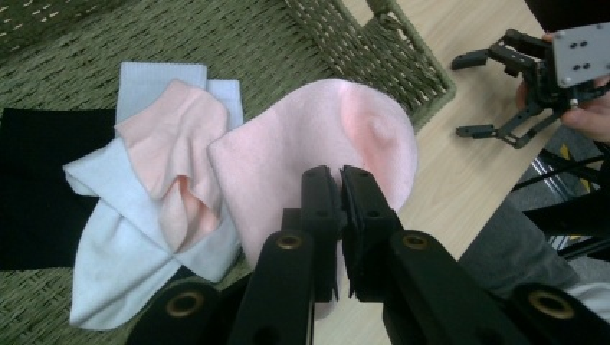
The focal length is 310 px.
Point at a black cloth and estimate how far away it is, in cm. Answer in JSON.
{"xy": [48, 138], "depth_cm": 23.9}
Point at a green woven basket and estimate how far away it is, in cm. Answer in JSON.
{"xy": [278, 45], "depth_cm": 31.8}
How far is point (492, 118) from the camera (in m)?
0.410
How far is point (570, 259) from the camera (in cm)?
135.2
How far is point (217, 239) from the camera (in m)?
0.258
